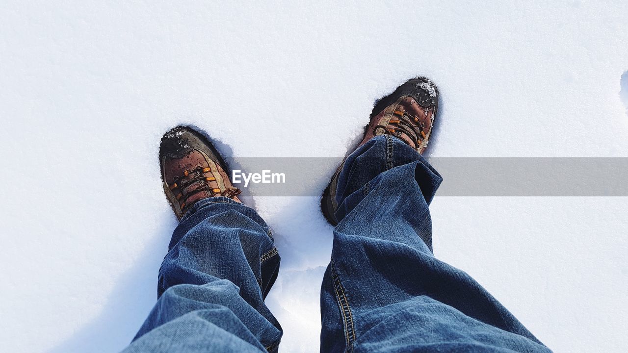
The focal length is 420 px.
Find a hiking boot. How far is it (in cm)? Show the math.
Location: (397, 124)
Opposite edges: (321, 209), (432, 82)
Size in the image = √((432 - 321)² + (209 - 82)²) = 169 px
Actual size ≈ 28.0 cm
Distance = focal length × actual size / size in the image = 420 × 28.0 / 169 = 69.6 cm
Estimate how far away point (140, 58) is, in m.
0.661
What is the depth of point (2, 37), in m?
0.663
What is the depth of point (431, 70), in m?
0.697
